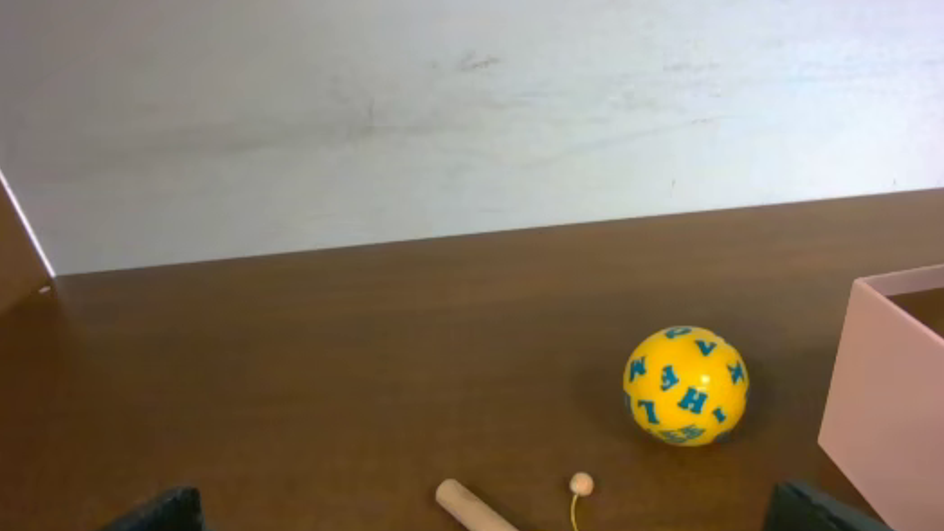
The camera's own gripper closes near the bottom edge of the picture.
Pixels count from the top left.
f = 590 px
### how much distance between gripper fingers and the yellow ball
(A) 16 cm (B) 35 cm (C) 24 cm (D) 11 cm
C

